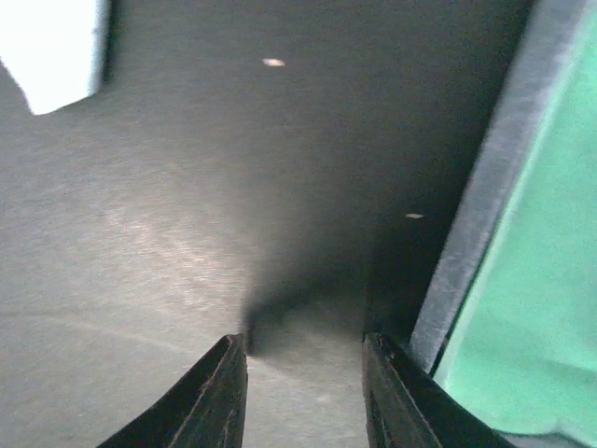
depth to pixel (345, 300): 9.1 centimetres
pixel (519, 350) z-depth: 8.7 centimetres
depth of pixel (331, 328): 9.4 centimetres
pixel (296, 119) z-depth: 8.1 centimetres
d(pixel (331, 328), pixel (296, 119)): 5.2 centimetres
